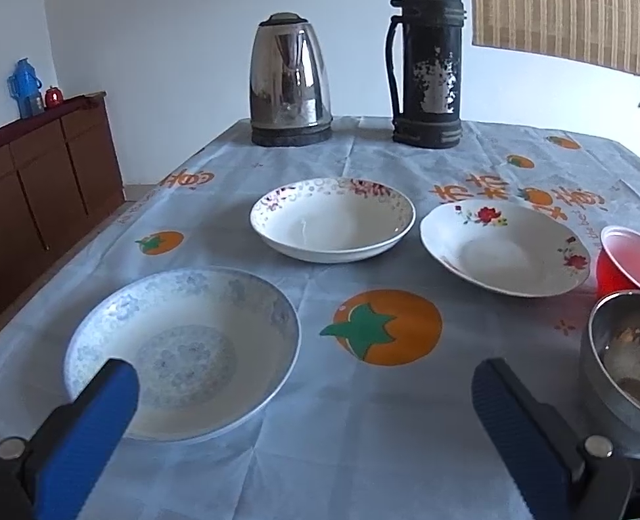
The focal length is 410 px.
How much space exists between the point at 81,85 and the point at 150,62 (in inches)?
24.32

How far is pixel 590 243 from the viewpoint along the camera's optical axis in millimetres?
406

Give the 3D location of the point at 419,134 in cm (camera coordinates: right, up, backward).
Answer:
(17.9, 22.2, -67.6)

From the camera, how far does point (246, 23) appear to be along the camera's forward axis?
5.857ft

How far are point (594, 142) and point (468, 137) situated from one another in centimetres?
35.3

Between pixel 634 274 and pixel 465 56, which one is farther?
pixel 465 56

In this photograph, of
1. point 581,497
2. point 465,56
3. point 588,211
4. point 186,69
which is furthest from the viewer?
point 186,69

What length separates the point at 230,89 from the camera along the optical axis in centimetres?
201.0

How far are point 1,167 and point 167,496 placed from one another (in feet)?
6.623

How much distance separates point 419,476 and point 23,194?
7.171 feet

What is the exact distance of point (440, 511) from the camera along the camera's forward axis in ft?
0.610

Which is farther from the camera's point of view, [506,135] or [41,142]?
[41,142]

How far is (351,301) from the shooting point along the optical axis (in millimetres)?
346

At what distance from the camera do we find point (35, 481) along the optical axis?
54 millimetres

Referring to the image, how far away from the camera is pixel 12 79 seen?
1742mm

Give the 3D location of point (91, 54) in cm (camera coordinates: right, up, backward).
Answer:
(-144.1, 129.9, -200.5)

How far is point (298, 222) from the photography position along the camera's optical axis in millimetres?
460
